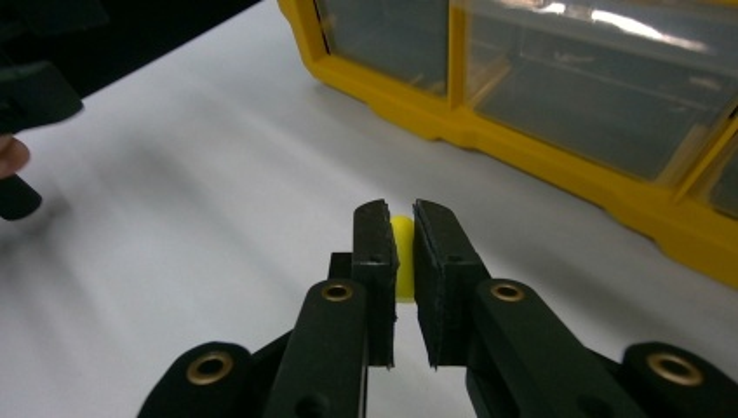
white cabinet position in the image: white cabinet not found
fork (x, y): not in view
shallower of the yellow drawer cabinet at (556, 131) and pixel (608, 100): pixel (608, 100)
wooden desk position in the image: not in frame
